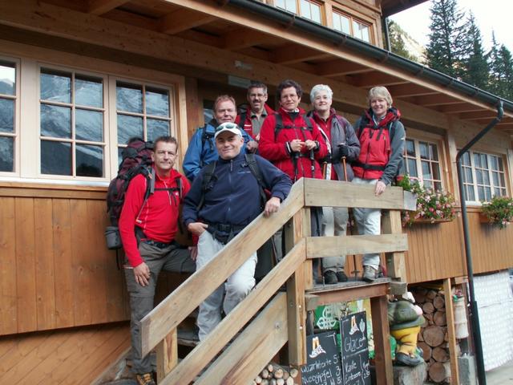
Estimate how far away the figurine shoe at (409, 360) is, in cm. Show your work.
Edges: (395, 358), (424, 361)
Actual size parallel to the image plane ≈ 28.8 cm
Size in the image = √((424 − 395)² + (361 − 358)²) = 29 px
Focal length ≈ 520 px
Depth = focal length × actual size / size in the image = 520 × 28.8 / 29 = 516.4 cm
